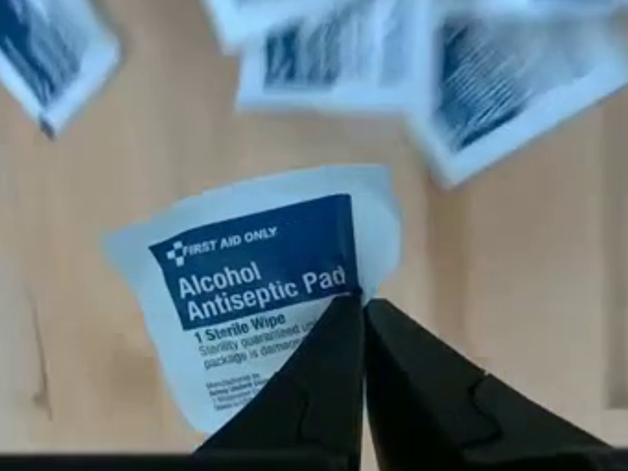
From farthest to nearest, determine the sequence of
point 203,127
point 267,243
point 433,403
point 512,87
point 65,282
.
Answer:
1. point 65,282
2. point 203,127
3. point 512,87
4. point 267,243
5. point 433,403

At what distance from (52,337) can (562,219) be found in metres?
0.161

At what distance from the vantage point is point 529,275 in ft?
0.491

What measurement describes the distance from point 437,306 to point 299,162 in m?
0.053

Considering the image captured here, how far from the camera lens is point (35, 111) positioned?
0.181 metres

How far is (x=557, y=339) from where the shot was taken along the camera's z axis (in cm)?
15.1

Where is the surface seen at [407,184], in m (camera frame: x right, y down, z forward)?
(0.024, -0.013, 0.154)

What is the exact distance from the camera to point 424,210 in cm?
15.4

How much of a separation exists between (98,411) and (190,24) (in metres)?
0.128

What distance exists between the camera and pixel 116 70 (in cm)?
17.1

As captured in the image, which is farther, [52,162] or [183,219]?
[52,162]

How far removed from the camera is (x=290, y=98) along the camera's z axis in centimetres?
14.9

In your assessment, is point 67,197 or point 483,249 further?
point 67,197

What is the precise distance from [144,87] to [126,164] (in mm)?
24

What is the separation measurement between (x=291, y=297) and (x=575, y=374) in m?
0.082

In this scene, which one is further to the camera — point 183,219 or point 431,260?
point 431,260

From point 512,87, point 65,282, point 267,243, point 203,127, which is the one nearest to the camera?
point 267,243

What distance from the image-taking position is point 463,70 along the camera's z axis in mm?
141

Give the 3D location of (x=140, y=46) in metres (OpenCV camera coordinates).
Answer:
(-0.049, -0.053, 0.167)

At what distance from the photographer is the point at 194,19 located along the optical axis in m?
0.161

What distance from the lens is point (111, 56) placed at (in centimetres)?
16.9

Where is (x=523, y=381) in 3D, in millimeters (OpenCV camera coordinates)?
(55, 38, 156)

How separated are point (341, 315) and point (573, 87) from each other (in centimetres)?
8.1
